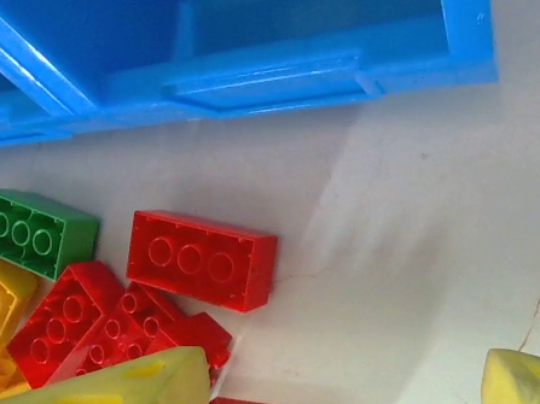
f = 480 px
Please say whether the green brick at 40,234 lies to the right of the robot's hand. no
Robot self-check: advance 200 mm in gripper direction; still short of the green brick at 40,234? no
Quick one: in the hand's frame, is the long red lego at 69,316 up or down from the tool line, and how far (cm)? 8.1 cm down
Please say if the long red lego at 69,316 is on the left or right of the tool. left
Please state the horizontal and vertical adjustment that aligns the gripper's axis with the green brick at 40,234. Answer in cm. 15.3 cm left / 4.9 cm down
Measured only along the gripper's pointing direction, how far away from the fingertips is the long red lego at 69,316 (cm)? approx. 10.9 cm
